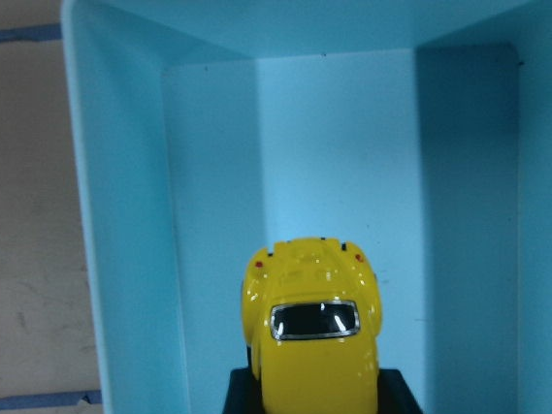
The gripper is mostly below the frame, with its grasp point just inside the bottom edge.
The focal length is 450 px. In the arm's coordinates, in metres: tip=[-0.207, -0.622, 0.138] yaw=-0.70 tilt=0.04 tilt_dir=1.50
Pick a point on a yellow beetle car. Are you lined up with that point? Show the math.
Yellow beetle car: at (311, 305)
Spot straight below the gripper: (316, 398)
Gap right in the picture ≈ -0.002 m
Gap up in the picture ≈ 0.039 m
Picture right, in the arm's axes = (cos(yaw), sin(yaw)) = (cos(-0.70), sin(-0.70)) = (0.765, -0.644)
Picture up, in the arm's axes = (-sin(yaw), cos(yaw)) = (0.644, 0.765)
Move = gap right × picture right + gap up × picture up = -0.002 × (0.765, -0.644) + 0.039 × (0.644, 0.765) = (0.024, 0.031) m
Goal = tip + move = (-0.207, -0.622) + (0.024, 0.031) = (-0.183, -0.591) m
Length of the move = √(0.024² + 0.031²) = 0.039 m
Lined up (within 0.02 m)? 0.039 ≥ 0.02, so no
